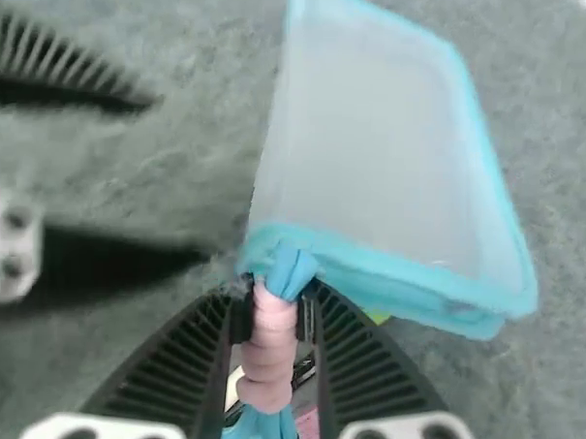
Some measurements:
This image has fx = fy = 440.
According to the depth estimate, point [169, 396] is 84mm from the camera.
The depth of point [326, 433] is 82mm.
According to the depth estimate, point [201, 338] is 101mm from the camera.
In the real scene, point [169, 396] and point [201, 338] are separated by 18mm, point to point.
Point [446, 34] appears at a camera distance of 315mm.
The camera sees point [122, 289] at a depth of 115mm.
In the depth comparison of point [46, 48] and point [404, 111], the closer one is point [46, 48].
